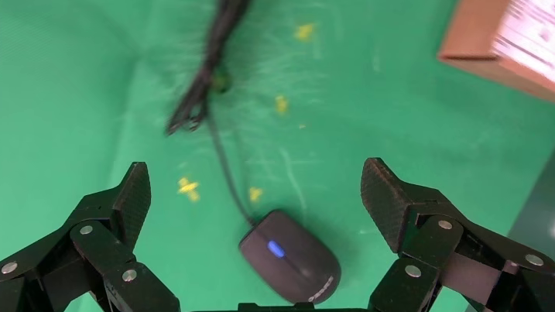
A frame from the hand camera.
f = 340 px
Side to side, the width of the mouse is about 6cm.
